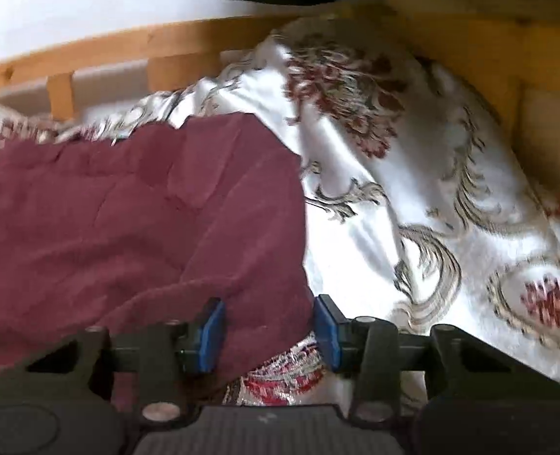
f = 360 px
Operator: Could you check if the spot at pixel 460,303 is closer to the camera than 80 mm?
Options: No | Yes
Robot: No
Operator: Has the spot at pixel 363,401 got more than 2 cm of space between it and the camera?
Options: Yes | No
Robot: Yes
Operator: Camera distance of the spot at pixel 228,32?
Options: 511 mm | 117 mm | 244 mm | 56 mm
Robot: 511 mm
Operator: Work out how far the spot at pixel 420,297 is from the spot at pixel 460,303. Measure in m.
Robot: 0.023 m.
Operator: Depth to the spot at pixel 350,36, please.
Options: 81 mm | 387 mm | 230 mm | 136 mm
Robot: 387 mm
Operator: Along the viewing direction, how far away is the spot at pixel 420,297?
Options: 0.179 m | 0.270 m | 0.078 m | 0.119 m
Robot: 0.179 m
